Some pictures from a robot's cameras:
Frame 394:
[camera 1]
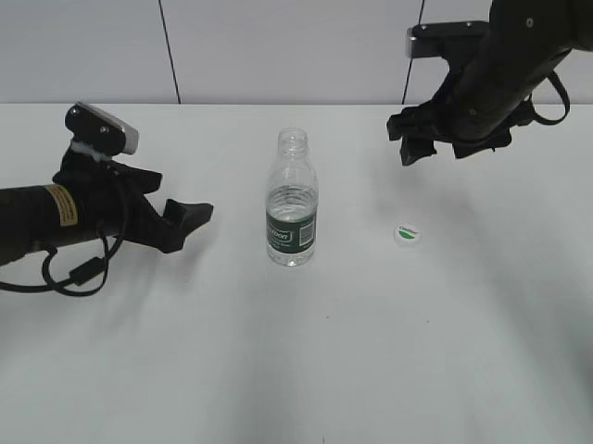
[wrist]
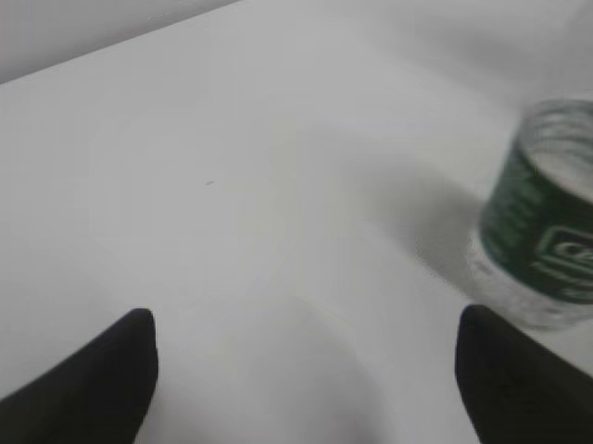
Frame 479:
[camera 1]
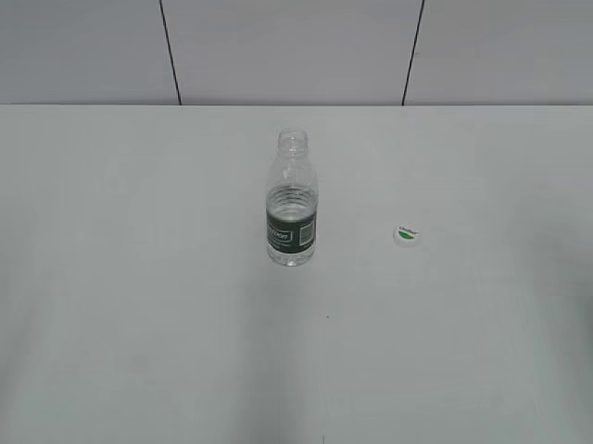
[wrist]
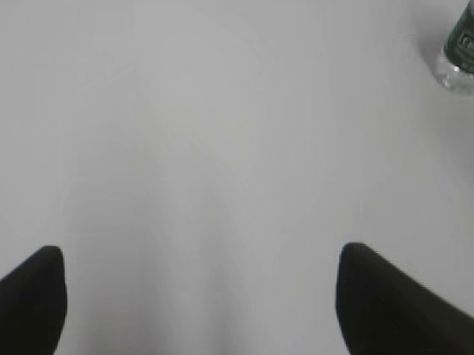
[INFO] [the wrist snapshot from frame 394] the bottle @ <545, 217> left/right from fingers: 7.9cm right
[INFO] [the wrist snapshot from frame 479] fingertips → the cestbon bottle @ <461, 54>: 36.0cm
